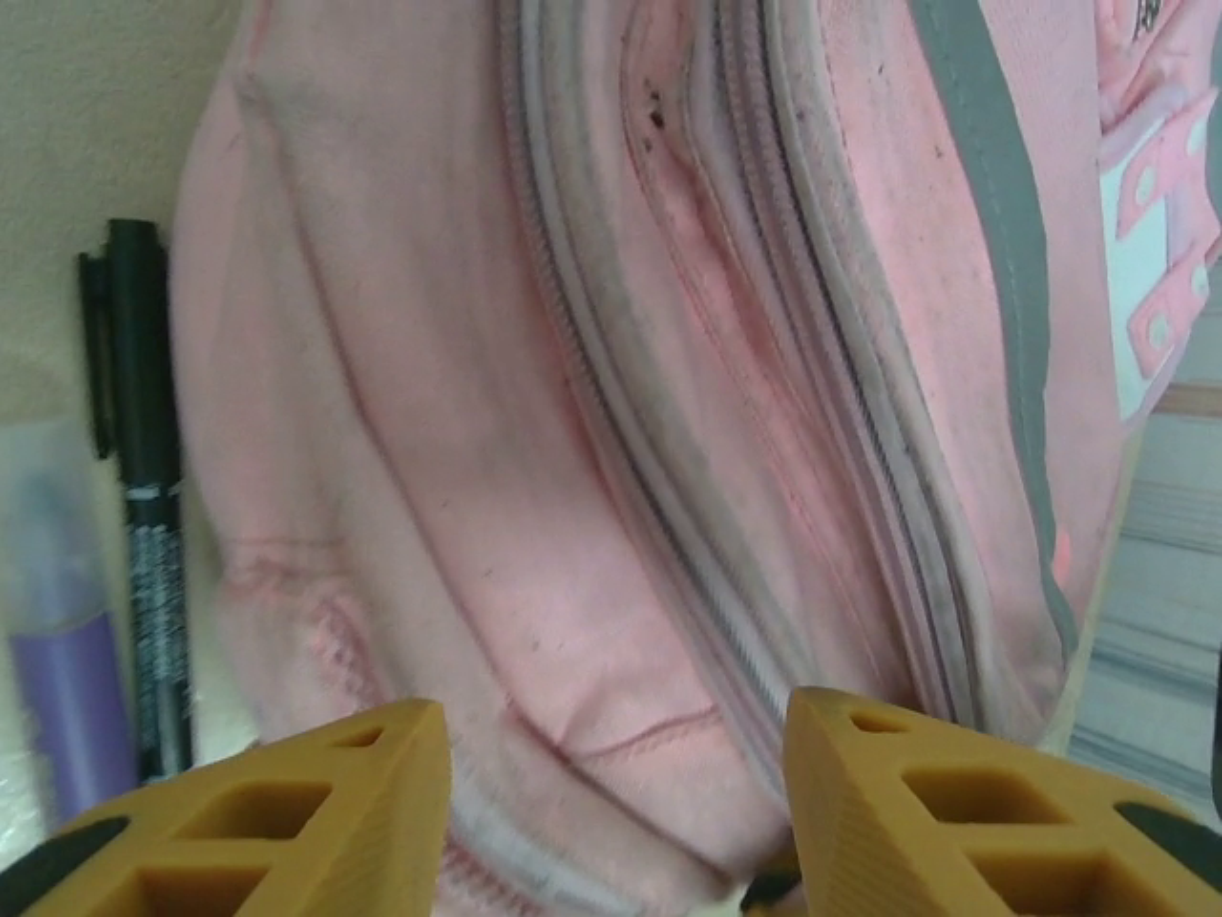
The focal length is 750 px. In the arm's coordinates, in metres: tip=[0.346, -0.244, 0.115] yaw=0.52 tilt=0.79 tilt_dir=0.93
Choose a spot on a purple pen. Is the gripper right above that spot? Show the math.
Purple pen: at (67, 669)
Spot straight below the gripper: (425, 625)
Error right in the image ≈ -0.047 m
Error up in the image ≈ -0.008 m
Image right, in the arm's axes = (cos(yaw), sin(yaw)) = (cos(0.52), sin(0.52)) = (0.868, 0.497)
Image up, in the arm's axes = (-sin(yaw), cos(yaw)) = (-0.497, 0.868)
Move = error right × image right + error up × image up = -0.047 × (0.868, 0.497) + (-0.008) × (-0.497, 0.868) = (-0.037, -0.030) m
Target = tip + move = (0.346, -0.244) + (-0.037, -0.030) = (0.309, -0.274) m
Distance to move = √((-0.037)² + (-0.030)²) = 0.048 m
Lined up (within 0.02 m)? 0.048 ≥ 0.02, so no
